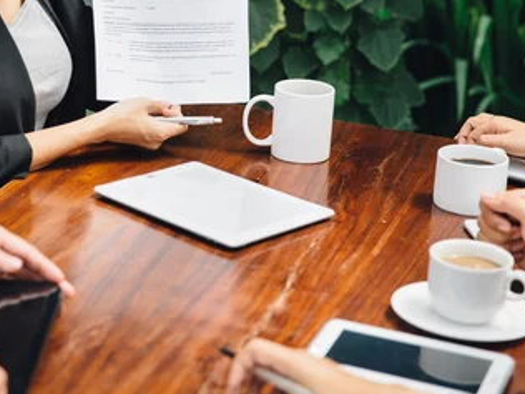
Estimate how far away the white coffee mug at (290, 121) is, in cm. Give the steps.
Edge pixels: (241, 121), (333, 121)
Physical size ~ 15.0 cm
Size in the image = 333 - 241 = 92 px
Focal length ~ 1060 px
Depth = focal length * physical size / size in the image = 1060 * 15.0 / 92 = 172.8 cm
